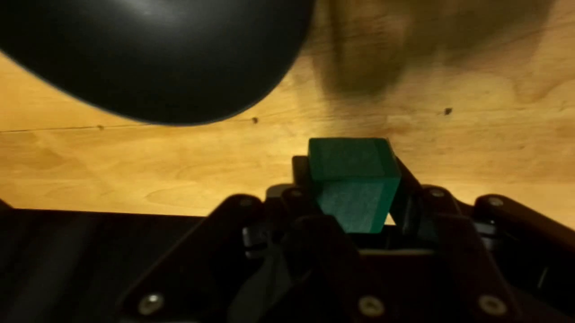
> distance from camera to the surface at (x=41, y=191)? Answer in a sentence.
The camera is 0.404 m from the surface at (x=41, y=191).
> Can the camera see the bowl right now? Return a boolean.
True
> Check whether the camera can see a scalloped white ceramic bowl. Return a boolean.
False
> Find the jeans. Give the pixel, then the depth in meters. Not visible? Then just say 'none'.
none
